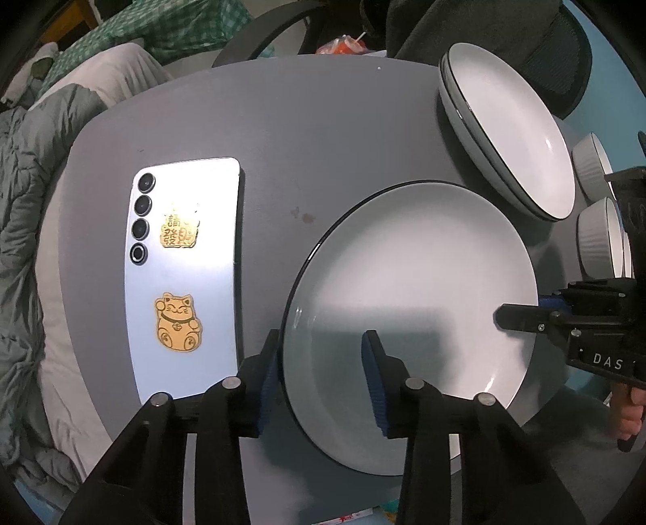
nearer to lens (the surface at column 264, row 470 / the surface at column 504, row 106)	the surface at column 264, row 470
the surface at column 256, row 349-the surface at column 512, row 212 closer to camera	the surface at column 256, row 349
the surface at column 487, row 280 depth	14 cm
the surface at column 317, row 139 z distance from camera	14 cm
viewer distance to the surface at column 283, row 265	13 cm
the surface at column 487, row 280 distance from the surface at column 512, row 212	8 cm
